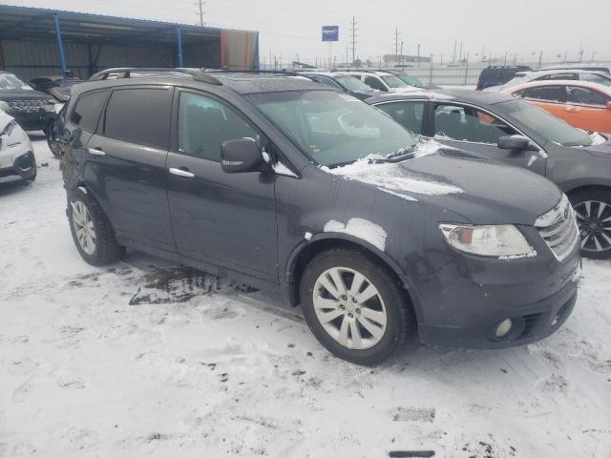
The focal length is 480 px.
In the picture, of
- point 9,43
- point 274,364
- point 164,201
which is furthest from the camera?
point 9,43

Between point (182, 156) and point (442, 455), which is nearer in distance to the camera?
point (442, 455)

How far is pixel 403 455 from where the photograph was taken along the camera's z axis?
2289 mm

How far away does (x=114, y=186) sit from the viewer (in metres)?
4.03

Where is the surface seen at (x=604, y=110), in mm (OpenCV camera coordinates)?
(4849, -1926, 7773)

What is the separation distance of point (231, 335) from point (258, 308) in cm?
42

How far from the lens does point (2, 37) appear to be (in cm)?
2289

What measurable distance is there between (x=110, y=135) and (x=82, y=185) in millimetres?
626

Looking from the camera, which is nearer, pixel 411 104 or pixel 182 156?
pixel 182 156

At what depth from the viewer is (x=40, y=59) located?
82.7 ft

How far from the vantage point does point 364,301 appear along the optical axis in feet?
9.18

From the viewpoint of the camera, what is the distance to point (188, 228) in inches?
140

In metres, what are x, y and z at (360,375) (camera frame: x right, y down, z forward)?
(0.33, 0.88, 2.88)

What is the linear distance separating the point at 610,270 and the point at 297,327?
116 inches

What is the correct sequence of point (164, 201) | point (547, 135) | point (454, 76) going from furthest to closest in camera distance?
1. point (454, 76)
2. point (547, 135)
3. point (164, 201)

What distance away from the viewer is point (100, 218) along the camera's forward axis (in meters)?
4.30

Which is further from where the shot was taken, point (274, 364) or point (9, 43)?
point (9, 43)

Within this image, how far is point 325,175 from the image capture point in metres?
2.88

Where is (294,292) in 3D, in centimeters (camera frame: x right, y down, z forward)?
(-7, 42, 315)

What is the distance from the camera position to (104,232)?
14.2 ft

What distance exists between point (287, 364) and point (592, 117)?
7.32m

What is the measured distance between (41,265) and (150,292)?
53.4 inches

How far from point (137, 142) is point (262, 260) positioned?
4.96 ft
